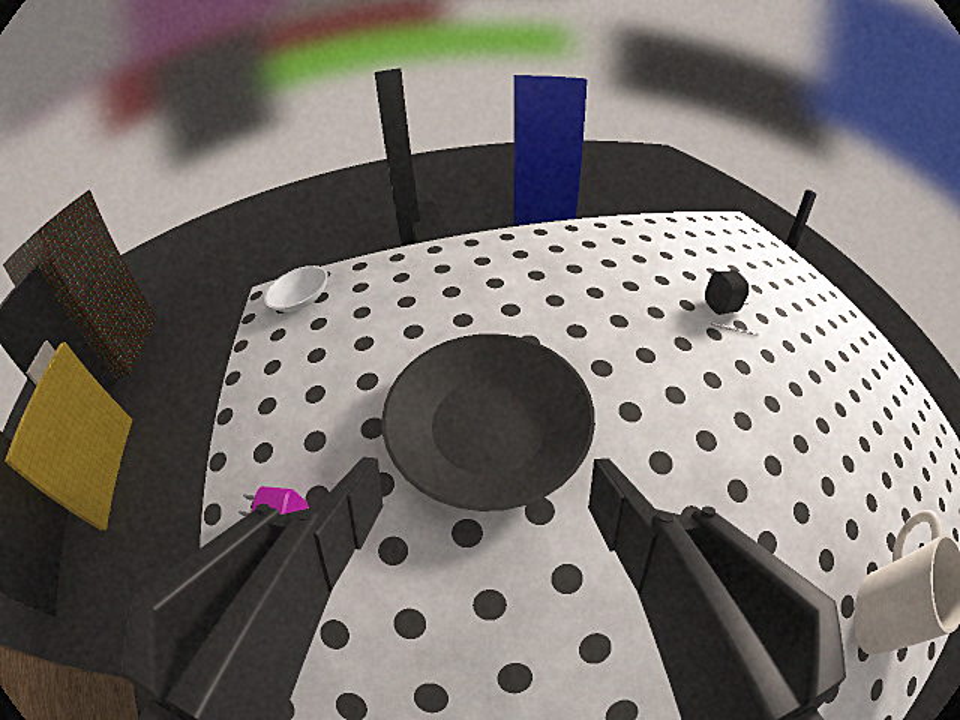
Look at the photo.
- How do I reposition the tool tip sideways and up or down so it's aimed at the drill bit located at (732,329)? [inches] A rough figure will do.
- 11 inches to the right and 2 inches up should do it.
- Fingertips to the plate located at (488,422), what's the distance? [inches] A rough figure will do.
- The gap is 5 inches.
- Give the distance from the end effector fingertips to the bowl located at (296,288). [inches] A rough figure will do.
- The gap is 15 inches.
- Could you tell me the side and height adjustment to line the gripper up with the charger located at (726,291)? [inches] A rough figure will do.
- Roughly 10 inches to the right and 4 inches up.
